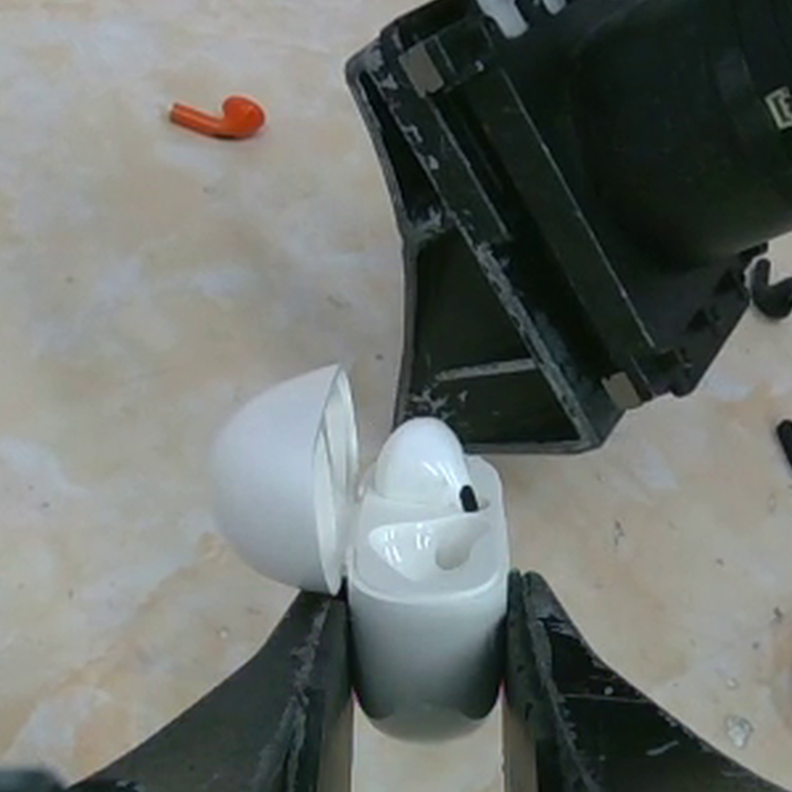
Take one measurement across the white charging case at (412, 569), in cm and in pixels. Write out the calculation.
True size ≈ 4.6 cm
Opposite edges: (270, 392), (498, 676)
Size in pixels = √((498 − 270)² + (676 − 392)²) = 364 px
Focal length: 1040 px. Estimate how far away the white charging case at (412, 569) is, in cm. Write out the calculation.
Distance from the camera = focal length × true size ÷ size in pixels = 1040 × 4.6 ÷ 364 = 13.1 cm
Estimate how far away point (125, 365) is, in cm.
29.6
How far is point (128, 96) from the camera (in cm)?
36.5
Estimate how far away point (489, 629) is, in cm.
12.4
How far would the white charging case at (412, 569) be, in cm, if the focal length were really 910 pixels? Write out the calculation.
Distance from the camera = focal length × true size ÷ size in pixels = 910 × 4.6 ÷ 364 = 11.5 cm
